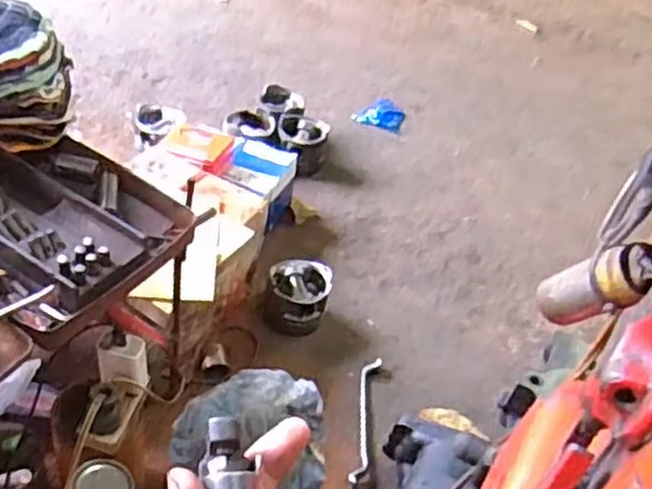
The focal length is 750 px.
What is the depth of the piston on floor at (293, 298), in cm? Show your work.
Opposite edges: (298, 259), (298, 336)
Actual span ≈ 11.9 cm
Span in the image = 336 − 259 = 77 px
Depth = focal length × actual span ÷ span in the image = 750 × 11.9 ÷ 77 = 115.9 cm
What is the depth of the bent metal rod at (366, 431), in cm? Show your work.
Opposite edges: (369, 362), (361, 485)
Actual span ≈ 16.9 cm
Span in the image = √((369 − 361)² + (485 − 362)²) = 123 px
Depth = focal length × actual span ÷ span in the image = 750 × 16.9 ÷ 123 = 103.0 cm
